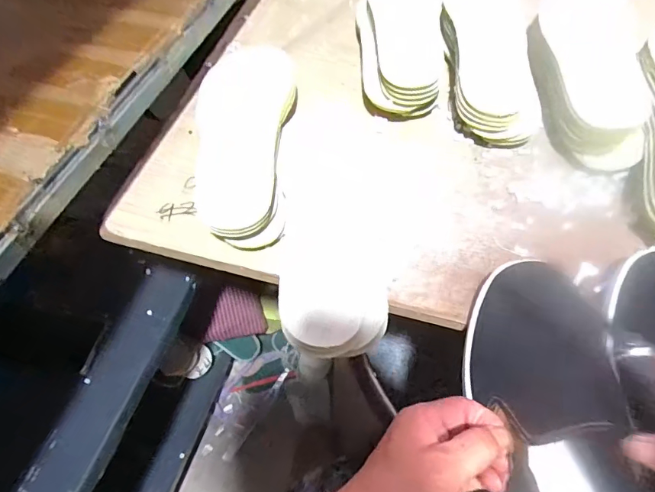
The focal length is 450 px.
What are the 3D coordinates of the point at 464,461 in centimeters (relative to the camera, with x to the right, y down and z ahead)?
(7.4, 11.7, 24.1)

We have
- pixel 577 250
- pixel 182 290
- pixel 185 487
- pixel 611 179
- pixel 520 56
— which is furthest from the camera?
pixel 185 487

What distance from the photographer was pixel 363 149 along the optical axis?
0.47 m

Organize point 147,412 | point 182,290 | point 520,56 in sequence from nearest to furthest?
point 520,56 → point 182,290 → point 147,412

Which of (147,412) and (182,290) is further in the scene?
(147,412)

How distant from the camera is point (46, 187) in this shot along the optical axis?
1.065ft

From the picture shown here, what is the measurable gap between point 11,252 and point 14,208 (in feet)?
0.11

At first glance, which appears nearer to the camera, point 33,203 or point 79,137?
point 33,203

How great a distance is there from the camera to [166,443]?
77.4 centimetres

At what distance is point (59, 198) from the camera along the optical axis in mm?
333

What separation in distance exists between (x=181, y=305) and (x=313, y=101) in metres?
0.32

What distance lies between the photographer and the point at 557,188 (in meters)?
0.44

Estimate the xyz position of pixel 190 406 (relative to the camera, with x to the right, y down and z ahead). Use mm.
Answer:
(-250, 293, 815)

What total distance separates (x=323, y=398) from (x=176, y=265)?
1.615 ft

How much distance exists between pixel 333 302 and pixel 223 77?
287 millimetres

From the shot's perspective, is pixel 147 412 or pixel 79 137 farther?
pixel 147 412

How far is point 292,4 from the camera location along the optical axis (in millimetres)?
607

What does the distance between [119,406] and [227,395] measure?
0.41 meters

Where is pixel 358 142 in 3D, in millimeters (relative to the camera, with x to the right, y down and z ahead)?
(33, -109, 472)

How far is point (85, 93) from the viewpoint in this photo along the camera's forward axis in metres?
0.37

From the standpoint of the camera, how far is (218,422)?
903 mm

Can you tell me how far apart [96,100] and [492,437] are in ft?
1.24

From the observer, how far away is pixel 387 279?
0.39 metres
